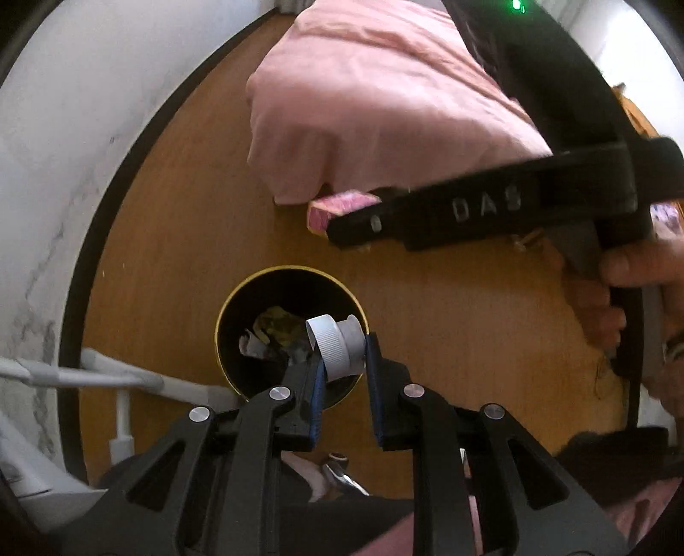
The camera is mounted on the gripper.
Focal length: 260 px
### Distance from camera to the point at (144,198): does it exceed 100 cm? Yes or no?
no

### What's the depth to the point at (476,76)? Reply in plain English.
54.4 cm.

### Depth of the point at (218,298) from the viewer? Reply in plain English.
61.3 cm, roughly.

